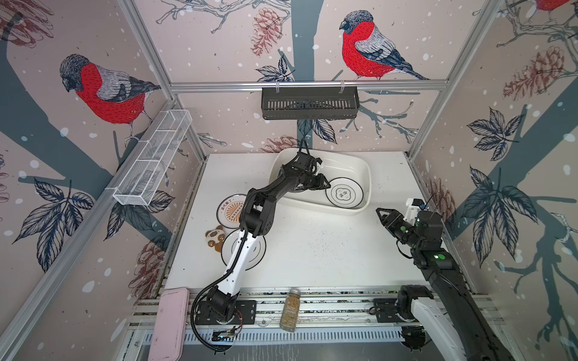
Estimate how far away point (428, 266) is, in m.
0.560
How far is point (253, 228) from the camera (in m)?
0.668
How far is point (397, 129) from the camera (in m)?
1.160
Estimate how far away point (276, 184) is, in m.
0.737
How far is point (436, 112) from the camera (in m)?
1.031
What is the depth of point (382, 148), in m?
1.244
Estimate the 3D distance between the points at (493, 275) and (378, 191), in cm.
49.6
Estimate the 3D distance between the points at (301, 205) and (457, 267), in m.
0.552
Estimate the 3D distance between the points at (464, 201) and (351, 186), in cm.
45.1
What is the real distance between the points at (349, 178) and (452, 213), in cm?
46.6
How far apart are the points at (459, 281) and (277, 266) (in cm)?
57.1
